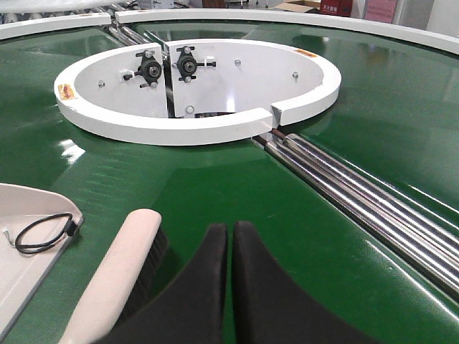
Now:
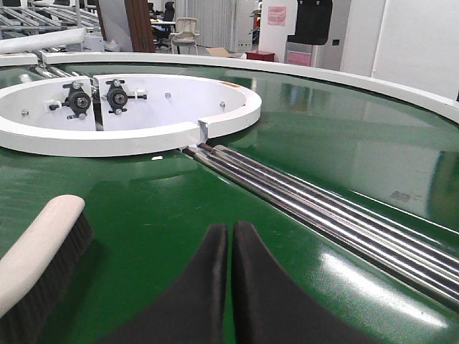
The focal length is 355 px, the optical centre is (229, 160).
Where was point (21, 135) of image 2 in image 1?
[100, 121]
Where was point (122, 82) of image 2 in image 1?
[192, 48]
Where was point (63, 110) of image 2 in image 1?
[136, 79]
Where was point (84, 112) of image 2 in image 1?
[155, 81]
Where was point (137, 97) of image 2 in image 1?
[206, 64]
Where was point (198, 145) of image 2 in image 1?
[269, 132]
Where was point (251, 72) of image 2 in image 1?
[328, 29]
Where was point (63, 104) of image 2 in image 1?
[136, 73]
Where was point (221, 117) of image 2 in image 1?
[295, 102]
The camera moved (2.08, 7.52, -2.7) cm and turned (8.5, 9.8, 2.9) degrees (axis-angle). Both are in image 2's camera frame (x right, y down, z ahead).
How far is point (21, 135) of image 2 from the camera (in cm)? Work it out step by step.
In image 1: (100, 121)
Lens distortion: small
Corrected for the turn = (100, 121) rotated by (-8.5, -9.8, -2.9) degrees = (26, 182)
Parallax in y = 182 - 135 = 47 px
Pixels from centre = 182 - 160 = 22 px
Depth = (focal length × move down - pixels from centre × move ahead) / parallax = (355 × 7.52 - 22 × (-2.7)) / 47 = (2669.6 - (-59.4)) / 47 = 2729 / 47 = 58.1 cm
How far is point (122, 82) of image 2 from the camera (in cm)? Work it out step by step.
In image 1: (192, 48)
Lens distortion: small
Corrected for the turn = (192, 48) rotated by (-8.5, -9.8, -2.9) degrees = (127, 105)
Parallax in y = 105 - 82 = 23 px
Pixels from centre = 105 - 160 = -55 px
Depth = (focal length × move down - pixels from centre × move ahead) / parallax = (355 × 7.52 - (-55) × (-2.7)) / 23 = (2669.6 - 148.5) / 23 = 2521.1 / 23 = 109.6 cm
